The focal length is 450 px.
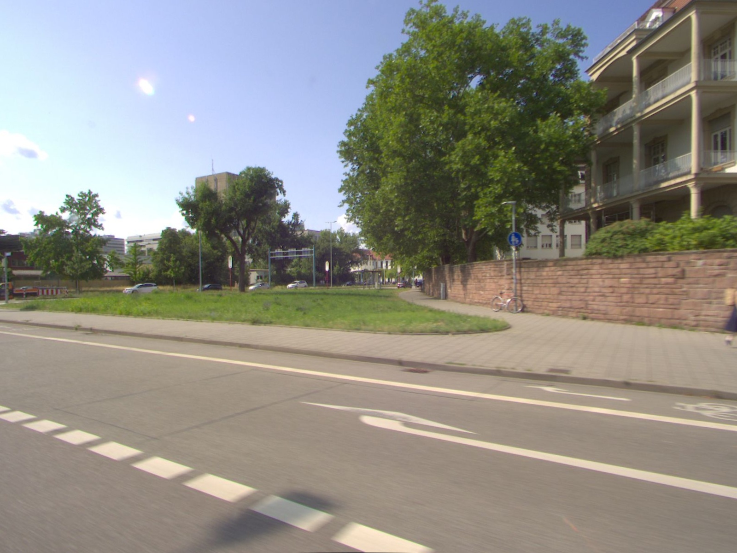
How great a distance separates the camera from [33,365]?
8718 millimetres

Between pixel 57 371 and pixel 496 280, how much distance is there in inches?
724

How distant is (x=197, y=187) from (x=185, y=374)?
1363 inches

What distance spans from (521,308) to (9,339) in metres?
18.2

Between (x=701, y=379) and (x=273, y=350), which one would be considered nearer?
(x=701, y=379)

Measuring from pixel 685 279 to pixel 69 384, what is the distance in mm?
15510

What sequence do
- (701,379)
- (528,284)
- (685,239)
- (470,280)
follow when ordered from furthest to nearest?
(470,280) → (528,284) → (685,239) → (701,379)

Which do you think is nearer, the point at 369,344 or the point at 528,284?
the point at 369,344

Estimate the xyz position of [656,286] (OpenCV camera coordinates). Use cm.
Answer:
(884, 30, 1425)

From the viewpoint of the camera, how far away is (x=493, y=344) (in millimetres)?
11218

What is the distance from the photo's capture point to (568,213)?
3472 cm

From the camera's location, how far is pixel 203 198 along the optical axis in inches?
1513

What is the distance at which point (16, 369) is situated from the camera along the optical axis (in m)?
8.21

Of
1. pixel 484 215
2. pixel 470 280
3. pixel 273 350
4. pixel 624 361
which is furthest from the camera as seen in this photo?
pixel 470 280

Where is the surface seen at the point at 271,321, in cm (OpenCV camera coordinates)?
(-332, 147, 1529)

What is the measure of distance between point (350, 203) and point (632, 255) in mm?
31617

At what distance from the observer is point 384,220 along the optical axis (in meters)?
33.7

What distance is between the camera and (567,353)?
392 inches

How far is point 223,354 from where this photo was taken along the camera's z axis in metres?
10.5

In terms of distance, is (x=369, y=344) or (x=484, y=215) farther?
(x=484, y=215)

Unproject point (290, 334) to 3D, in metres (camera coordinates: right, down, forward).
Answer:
(-2.26, 1.63, 13.09)

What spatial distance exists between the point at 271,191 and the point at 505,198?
71.5 ft

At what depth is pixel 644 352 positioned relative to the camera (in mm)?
9970
